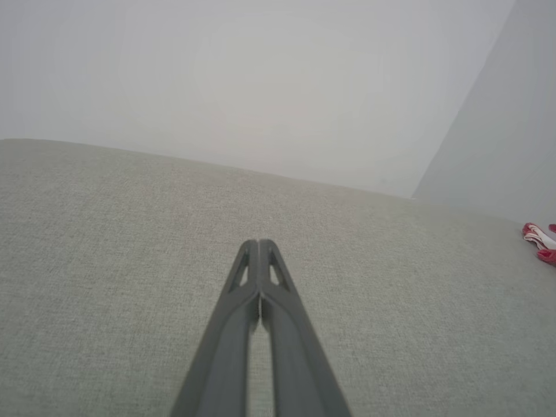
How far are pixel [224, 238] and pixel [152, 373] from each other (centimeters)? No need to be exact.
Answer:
13
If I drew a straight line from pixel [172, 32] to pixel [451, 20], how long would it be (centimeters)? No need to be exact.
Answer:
55
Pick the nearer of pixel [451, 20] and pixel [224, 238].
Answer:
pixel [224, 238]
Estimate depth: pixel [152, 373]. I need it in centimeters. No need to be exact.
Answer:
18
